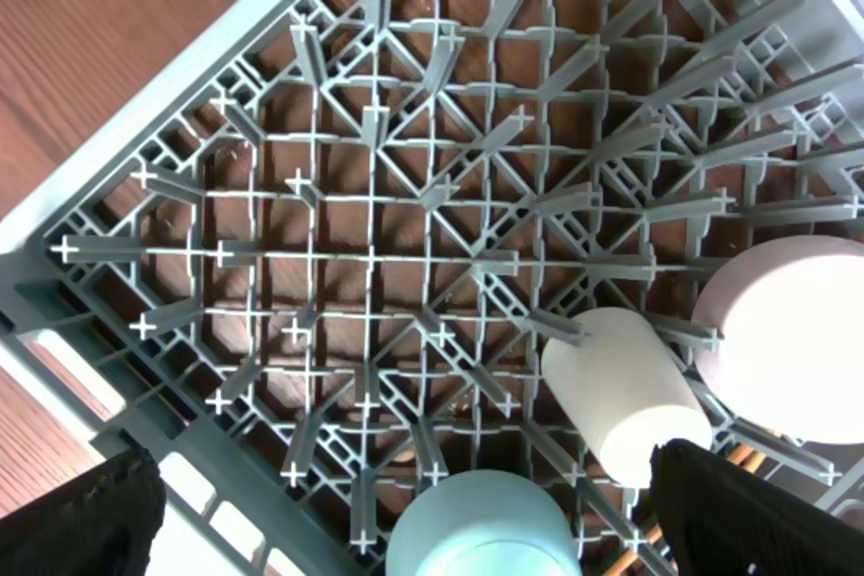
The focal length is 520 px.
Lateral offset direction of the rack at (332, 240) relative to the TCP: left or right? Left.
To grab the cup at (624, 394), do I steer left or right? Right.
How far ahead along the tool axis is the blue bowl at (484, 528) from the TCP? A rough figure will do. Say it as you would aloud. One hundred twenty-three millimetres.
In the direction the gripper is pointing, how far off is the white bowl at (810, 346)? A rough figure will do. Say it as you would aloud. One hundred fifty-nine millimetres.
how far left-right is the blue bowl at (484, 528) relative to the hand
A rough figure will do. Say it as you would aloud. Forty-six millimetres right.
How far left/right must the TCP travel to sit in line with the white bowl at (810, 346)? A rough figure will do. Say it as you would aloud. Two hundred sixteen millimetres right.
